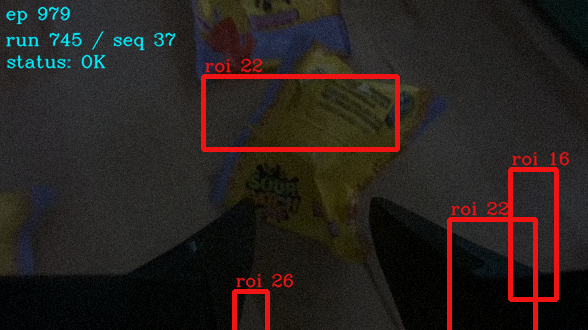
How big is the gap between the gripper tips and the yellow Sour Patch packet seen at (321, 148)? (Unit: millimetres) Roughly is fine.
around 25 millimeters
